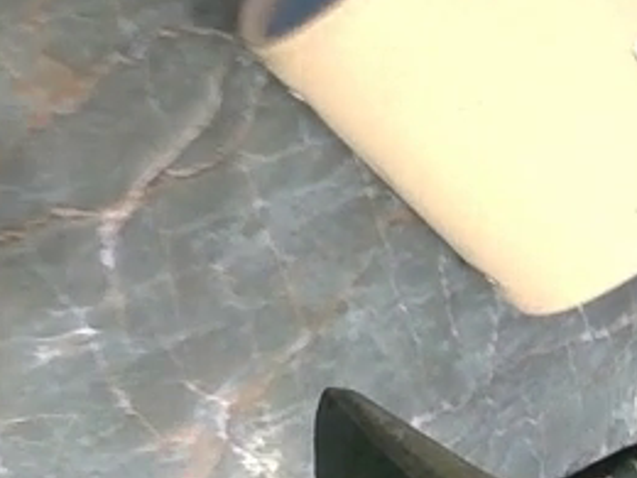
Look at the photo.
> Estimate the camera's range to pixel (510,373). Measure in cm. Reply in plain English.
Pixel (510,373) sits 27.2 centimetres from the camera.
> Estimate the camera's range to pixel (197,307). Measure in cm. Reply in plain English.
Pixel (197,307) sits 20.4 centimetres from the camera.
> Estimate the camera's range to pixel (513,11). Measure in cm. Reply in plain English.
Pixel (513,11) sits 18.1 centimetres from the camera.
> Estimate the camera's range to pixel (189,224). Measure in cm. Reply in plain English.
Pixel (189,224) sits 19.7 centimetres from the camera.
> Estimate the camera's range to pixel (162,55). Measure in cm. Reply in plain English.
Pixel (162,55) sits 18.2 centimetres from the camera.
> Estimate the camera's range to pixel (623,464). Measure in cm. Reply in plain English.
Pixel (623,464) sits 31.9 centimetres from the camera.
